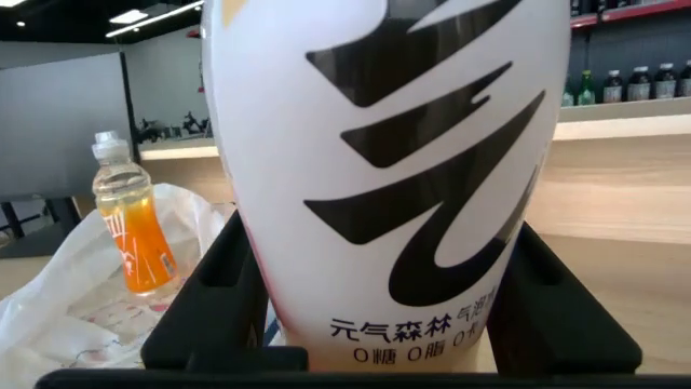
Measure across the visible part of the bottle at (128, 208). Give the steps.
Actual size ≈ 22.1 cm
Edges: (105, 132), (155, 296)
Size in the image = √((155 − 105)² + (296 − 132)²) = 171 px
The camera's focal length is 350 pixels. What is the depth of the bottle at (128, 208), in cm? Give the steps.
Distance from the camera = focal length × actual size / size in the image = 350 × 22.1 / 171 = 45.2 cm
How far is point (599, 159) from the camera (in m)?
0.395
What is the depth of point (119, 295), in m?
0.491
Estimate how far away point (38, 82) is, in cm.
77.8
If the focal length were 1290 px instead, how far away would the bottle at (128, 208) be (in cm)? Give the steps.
Distance from the camera = focal length × actual size / size in the image = 1290 × 22.1 / 171 = 166.7 cm
